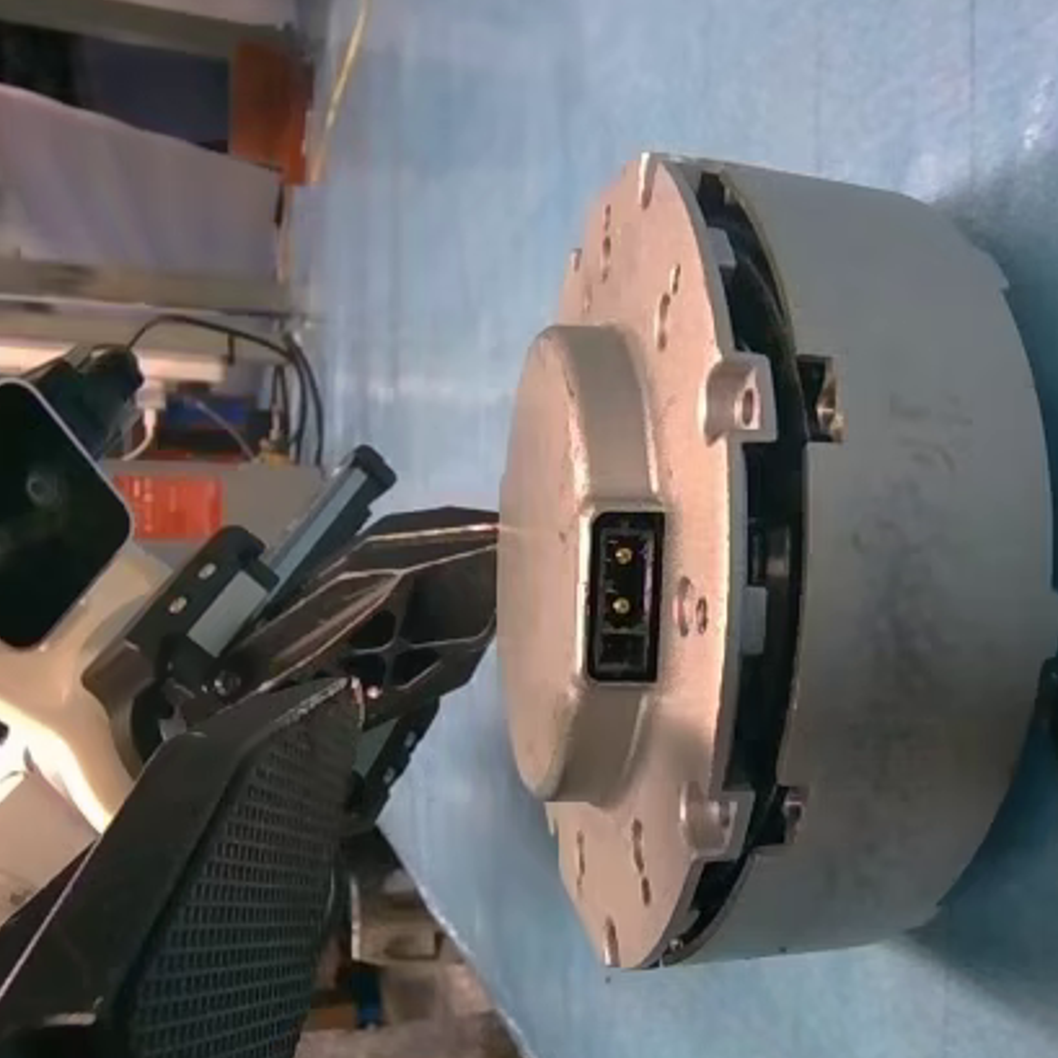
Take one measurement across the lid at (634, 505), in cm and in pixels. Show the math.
Actual span ≈ 8.4 cm
Opposite edges: (603, 956), (659, 159)
Apparent span = √((659 − 603)² + (956 − 159)²) = 799 px
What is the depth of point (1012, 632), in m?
0.093
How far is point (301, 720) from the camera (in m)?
0.089
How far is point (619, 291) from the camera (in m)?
0.107
